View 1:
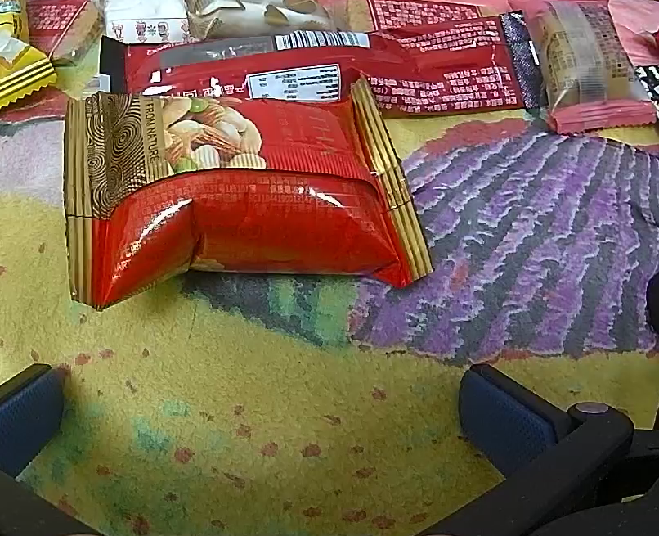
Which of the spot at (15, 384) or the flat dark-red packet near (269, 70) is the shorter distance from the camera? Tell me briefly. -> the spot at (15, 384)
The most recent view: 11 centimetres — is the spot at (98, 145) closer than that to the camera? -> No
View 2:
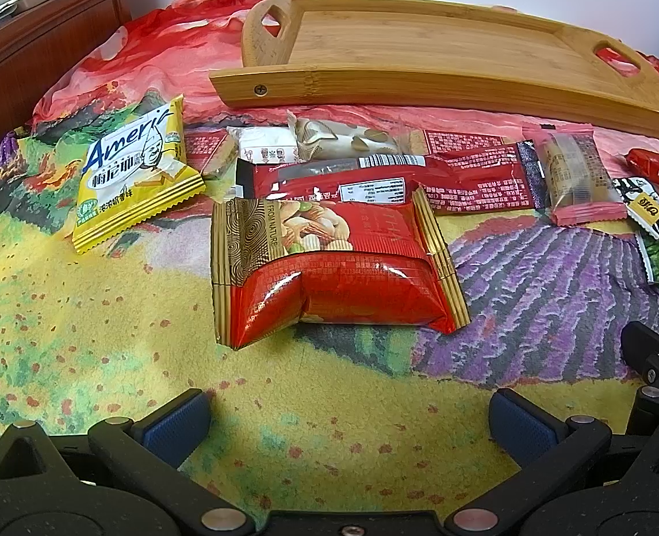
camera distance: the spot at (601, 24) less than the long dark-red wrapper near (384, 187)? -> No
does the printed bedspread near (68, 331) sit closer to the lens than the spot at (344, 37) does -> Yes
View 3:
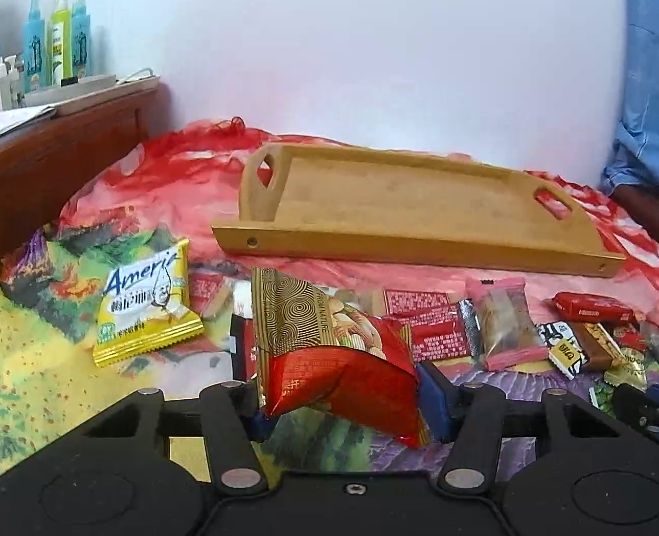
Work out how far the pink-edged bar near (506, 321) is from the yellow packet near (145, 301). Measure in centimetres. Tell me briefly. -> Just about 23.1 centimetres.
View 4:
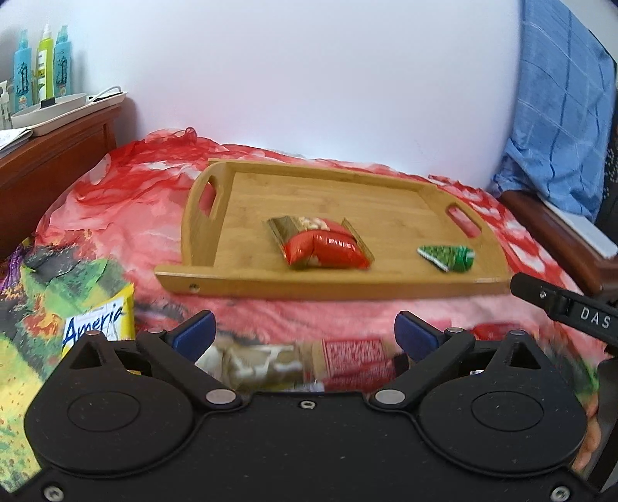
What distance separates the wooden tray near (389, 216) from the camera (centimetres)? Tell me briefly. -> That's 36.8 centimetres.
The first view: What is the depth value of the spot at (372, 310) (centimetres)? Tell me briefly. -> It's 16.4 centimetres away.
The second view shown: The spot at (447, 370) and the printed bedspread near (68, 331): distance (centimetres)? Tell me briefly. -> 16.2 centimetres or so.
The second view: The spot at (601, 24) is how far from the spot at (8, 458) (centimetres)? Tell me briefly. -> About 86.9 centimetres.
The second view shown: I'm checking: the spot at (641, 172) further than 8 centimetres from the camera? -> Yes
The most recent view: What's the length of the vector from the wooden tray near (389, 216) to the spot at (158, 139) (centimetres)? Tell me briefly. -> Estimated: 51.0 centimetres.
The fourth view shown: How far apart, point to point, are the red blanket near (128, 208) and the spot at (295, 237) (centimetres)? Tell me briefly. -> The distance is about 22.1 centimetres.
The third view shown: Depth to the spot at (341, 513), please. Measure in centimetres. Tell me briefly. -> Around 5.2 centimetres.
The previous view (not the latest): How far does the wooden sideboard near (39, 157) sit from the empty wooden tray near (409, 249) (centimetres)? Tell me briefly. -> ~43.9 centimetres
